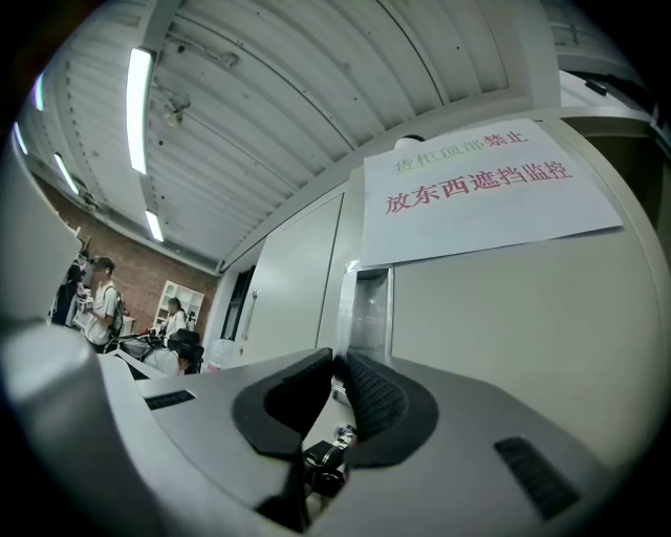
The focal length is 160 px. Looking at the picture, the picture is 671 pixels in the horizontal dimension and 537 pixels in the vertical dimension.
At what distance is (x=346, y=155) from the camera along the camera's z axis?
116.2 cm

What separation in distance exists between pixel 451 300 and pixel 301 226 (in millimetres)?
270

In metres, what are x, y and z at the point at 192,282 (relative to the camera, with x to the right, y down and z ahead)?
(-3.906, 0.332, 3.369)

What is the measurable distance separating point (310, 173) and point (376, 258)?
61.13 inches

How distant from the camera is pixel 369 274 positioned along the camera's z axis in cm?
14.0

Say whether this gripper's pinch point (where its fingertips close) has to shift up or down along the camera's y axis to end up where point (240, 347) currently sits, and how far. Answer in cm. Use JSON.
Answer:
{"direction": "down", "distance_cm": 11.5}

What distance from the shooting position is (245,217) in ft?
6.838

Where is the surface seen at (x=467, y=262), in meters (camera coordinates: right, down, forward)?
(0.106, -0.006, 0.109)

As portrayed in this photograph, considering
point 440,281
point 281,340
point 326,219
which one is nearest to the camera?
point 440,281

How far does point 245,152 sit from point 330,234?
1.639 m

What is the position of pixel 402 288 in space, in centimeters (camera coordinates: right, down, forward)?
(5.3, 1.5, 12.5)

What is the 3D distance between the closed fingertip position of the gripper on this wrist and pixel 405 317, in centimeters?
6.4

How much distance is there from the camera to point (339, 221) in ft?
0.712

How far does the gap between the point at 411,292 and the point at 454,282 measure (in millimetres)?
36

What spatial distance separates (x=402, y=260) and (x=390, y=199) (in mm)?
69

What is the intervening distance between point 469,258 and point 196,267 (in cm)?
522.1

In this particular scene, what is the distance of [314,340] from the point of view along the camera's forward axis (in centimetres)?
16.2

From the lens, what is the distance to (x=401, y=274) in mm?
129

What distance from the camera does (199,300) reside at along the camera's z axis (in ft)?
11.218

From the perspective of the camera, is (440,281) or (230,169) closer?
(440,281)

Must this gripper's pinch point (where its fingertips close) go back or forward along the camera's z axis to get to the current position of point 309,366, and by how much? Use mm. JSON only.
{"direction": "back", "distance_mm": 26}

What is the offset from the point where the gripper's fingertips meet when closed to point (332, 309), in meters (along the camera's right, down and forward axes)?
(0.002, -0.012, 0.055)

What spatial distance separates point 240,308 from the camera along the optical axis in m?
2.643

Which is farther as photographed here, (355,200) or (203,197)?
(203,197)

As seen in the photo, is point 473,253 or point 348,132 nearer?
point 473,253

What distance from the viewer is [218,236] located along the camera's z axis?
2.680m

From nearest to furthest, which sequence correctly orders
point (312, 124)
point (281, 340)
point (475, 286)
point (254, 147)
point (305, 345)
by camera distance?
1. point (475, 286)
2. point (305, 345)
3. point (281, 340)
4. point (312, 124)
5. point (254, 147)
